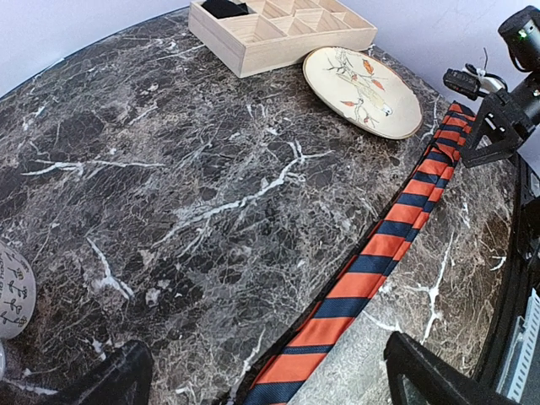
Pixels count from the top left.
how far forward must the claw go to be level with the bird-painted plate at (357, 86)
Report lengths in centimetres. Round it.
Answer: About 38 centimetres
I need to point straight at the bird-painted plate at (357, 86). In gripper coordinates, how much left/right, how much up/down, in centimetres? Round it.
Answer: 14 centimetres to the right, 9 centimetres up
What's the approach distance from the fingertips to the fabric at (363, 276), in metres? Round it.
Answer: About 0.15 metres
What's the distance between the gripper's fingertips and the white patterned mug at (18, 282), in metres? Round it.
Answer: About 0.21 metres
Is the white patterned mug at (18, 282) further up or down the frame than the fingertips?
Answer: Up
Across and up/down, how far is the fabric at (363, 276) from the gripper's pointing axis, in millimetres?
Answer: 94 millimetres to the right, 85 millimetres down
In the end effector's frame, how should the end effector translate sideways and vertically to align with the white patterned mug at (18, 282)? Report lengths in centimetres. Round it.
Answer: 20 centimetres to the left, 4 centimetres down
